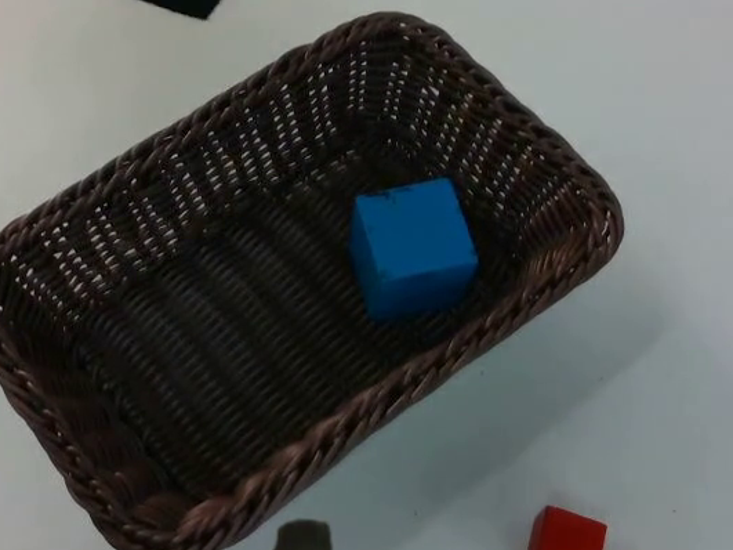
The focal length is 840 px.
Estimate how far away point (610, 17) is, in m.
0.55
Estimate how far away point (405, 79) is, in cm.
47.8
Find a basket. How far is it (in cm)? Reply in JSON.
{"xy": [167, 319], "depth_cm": 45.9}
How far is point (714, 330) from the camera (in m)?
0.46
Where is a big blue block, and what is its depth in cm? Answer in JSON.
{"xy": [416, 259], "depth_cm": 40.6}
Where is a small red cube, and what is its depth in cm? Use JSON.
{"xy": [565, 547], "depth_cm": 38.5}
